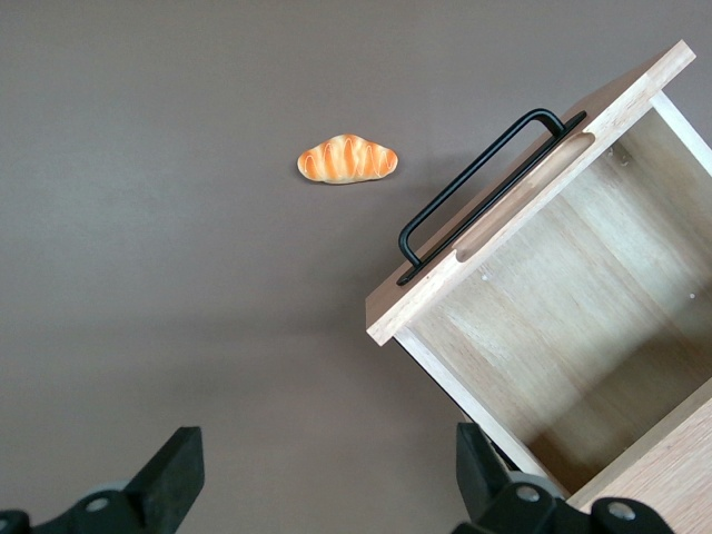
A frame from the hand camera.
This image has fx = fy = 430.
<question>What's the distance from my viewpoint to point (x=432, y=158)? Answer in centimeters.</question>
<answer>I'd estimate 61.1 centimeters.</answer>
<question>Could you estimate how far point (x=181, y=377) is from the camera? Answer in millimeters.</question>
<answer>About 639 millimeters from the camera.</answer>
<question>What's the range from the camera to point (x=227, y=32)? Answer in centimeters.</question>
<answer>59.5 centimeters, roughly.</answer>
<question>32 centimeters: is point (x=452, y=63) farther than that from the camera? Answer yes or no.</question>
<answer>Yes.</answer>
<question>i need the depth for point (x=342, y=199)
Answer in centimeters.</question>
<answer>I'd say 61.6 centimeters.</answer>
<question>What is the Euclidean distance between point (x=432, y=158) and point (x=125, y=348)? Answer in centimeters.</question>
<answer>Approximately 52.7 centimeters.</answer>
